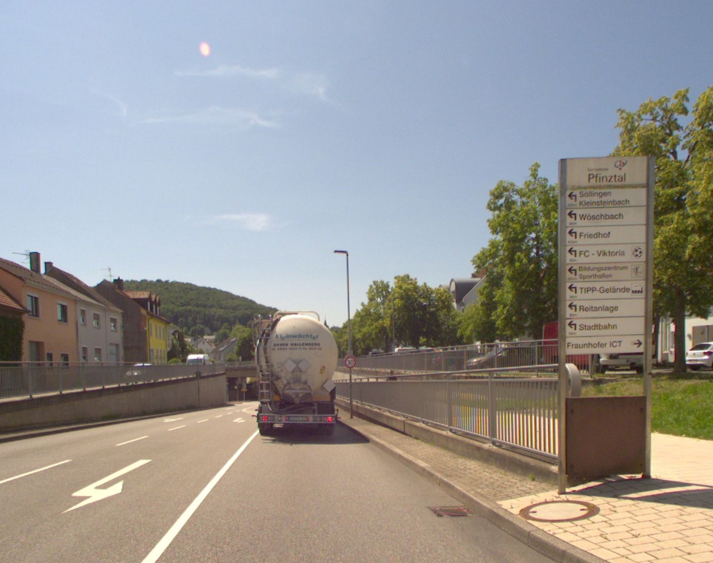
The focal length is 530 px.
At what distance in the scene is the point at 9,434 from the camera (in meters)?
15.1

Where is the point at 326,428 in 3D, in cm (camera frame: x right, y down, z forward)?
(-102, 476, 1689)

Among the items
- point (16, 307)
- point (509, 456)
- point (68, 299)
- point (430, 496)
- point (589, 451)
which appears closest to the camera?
point (589, 451)

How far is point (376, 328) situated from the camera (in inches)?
2102

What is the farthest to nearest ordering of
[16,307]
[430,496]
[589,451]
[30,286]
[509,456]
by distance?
[30,286], [16,307], [509,456], [430,496], [589,451]

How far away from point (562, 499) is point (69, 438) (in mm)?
16162

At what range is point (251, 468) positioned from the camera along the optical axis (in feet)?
31.3

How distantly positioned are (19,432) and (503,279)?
22683 mm

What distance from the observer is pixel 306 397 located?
49.9ft

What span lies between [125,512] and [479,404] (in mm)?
6235

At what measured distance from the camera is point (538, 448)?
7275 millimetres

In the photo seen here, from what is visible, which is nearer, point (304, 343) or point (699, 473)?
point (699, 473)

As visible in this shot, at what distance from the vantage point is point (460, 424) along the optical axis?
10622mm

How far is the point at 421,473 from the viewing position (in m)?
8.73

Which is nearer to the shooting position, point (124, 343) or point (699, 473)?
point (699, 473)

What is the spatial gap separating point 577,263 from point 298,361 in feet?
32.7

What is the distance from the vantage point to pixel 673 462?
274 inches

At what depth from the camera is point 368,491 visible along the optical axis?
7.30m

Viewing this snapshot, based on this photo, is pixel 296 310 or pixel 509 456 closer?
pixel 509 456

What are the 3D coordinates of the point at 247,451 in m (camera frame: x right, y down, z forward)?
(-2.64, 4.00, 12.08)

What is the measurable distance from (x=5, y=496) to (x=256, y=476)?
3772 mm

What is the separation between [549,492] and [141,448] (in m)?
10.5

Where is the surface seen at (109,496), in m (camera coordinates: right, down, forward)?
(-3.50, 2.96, 6.82)
